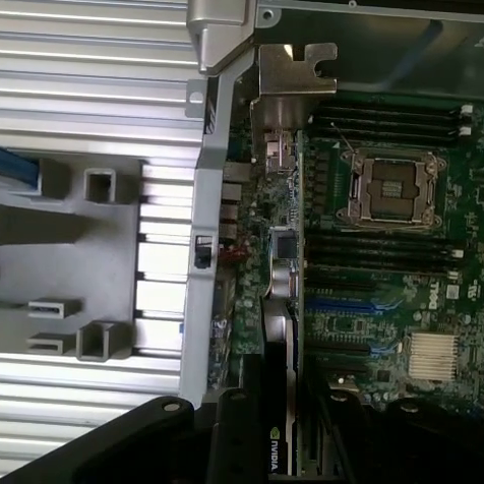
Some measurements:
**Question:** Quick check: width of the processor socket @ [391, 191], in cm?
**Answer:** 8.1cm wide.

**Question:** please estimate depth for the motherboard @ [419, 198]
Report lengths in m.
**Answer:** Maybe 0.380m.

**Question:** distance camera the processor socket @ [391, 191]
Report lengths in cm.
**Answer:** The camera is 38.3cm from the processor socket @ [391, 191].

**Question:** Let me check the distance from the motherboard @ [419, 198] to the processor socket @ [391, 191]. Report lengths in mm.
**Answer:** ~26mm

